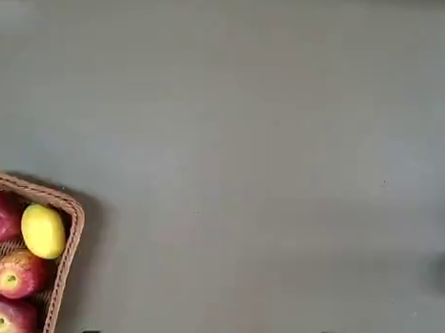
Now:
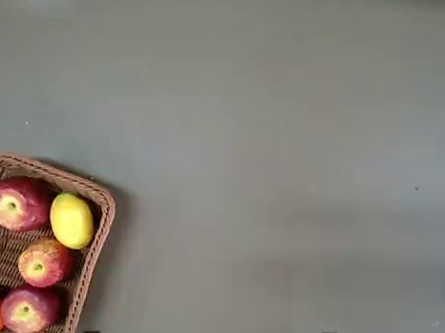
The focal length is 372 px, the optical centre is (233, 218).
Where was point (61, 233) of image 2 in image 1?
[33, 244]
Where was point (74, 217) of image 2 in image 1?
[45, 227]
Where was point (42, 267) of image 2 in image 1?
[15, 278]
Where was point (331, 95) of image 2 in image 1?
[294, 95]
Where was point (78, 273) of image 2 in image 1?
[52, 282]
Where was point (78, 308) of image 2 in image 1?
[53, 317]
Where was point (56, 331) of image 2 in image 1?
out of view
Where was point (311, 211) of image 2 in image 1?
[281, 209]
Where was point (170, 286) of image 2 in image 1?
[146, 291]
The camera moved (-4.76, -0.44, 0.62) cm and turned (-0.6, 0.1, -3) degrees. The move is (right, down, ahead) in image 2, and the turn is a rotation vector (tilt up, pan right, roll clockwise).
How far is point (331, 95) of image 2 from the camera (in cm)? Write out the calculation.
In image 1: (294, 95)
Lens distortion: small
Corrected for the turn = (294, 95) rotated by (0.6, -0.1, 3) degrees = (300, 94)
Shift in x = 300 - 331 = -31 px
Pixels from centre = 300 - 233 = 67 px
Depth = (focal length × move right - pixels from centre × move ahead) / shift = (372 × (-4.76) - 67 × 0.62) / (-31) = (-1770.72 - 41.54) / (-31) = -1812.26 / (-31) = 58.5 cm
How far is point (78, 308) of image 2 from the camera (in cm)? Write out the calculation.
In image 1: (53, 317)
Lens distortion: small
Corrected for the turn = (53, 317) rotated by (0.6, -0.1, 3) degrees = (48, 303)
Shift in x = 48 - 78 = -30 px
Pixels from centre = 48 - 233 = -185 px
Depth = (focal length × move right - pixels from centre × move ahead) / shift = (372 × (-4.76) - (-185) × 0.62) / (-30) = (-1770.72 - (-114.7)) / (-30) = -1656.02 / (-30) = 55.2 cm
